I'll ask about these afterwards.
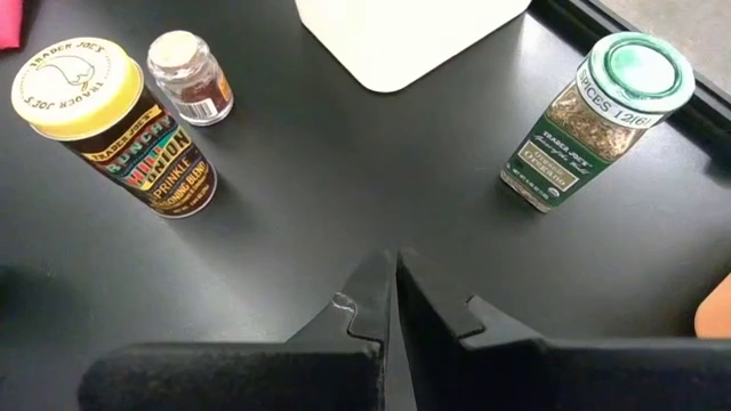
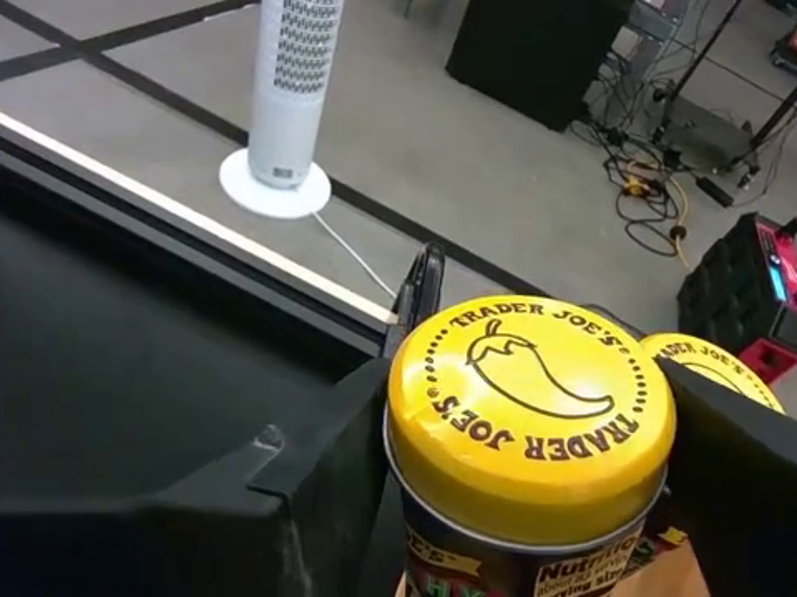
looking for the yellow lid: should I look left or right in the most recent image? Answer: right
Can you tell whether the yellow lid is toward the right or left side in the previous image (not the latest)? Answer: left
